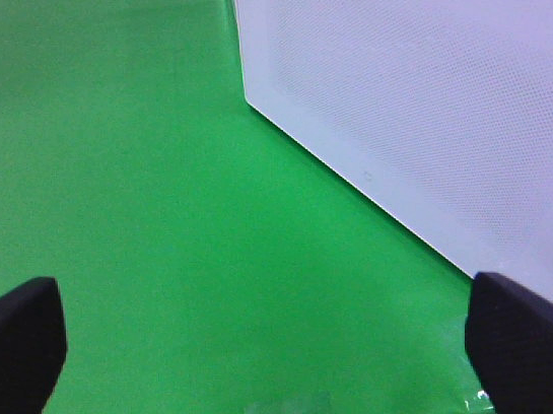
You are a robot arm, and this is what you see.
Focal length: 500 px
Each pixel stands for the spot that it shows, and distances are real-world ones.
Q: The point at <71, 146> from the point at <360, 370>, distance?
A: 36.4 cm
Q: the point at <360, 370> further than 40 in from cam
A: no
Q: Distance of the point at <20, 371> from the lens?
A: 10.1 cm
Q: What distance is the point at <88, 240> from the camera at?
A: 44.4 cm
